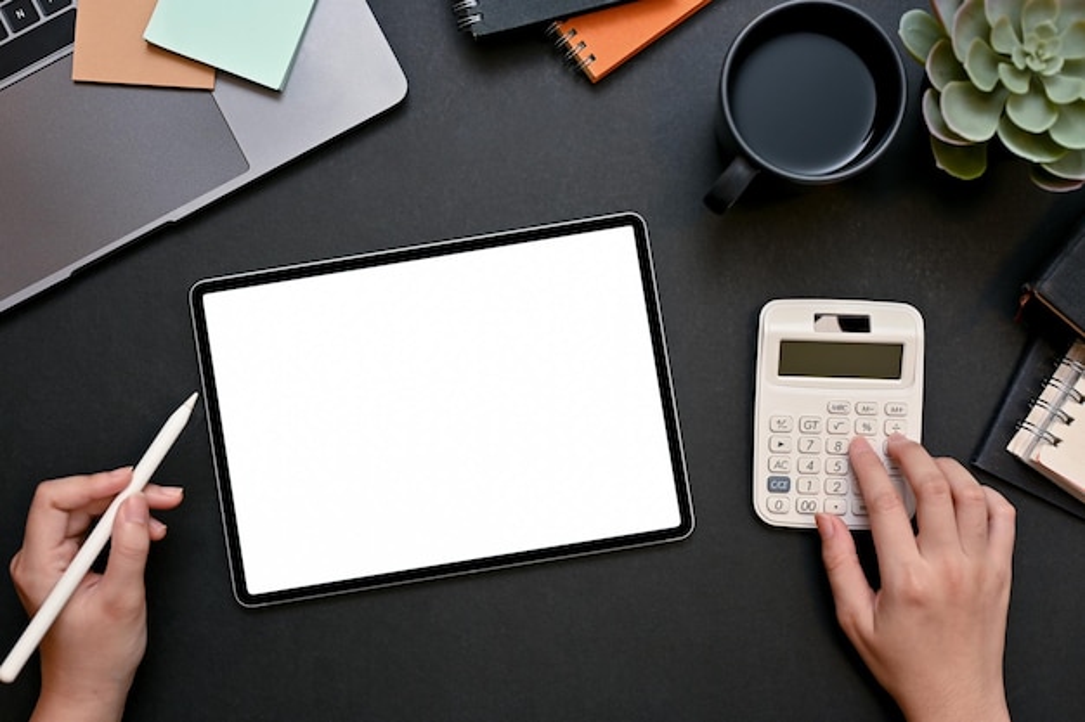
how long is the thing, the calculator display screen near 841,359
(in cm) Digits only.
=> 6.5
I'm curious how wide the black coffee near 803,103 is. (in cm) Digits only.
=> 7.8
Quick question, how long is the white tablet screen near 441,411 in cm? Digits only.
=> 24.3
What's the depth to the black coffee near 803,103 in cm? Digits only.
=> 79.9
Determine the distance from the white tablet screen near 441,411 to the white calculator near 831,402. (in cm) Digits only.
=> 20.8
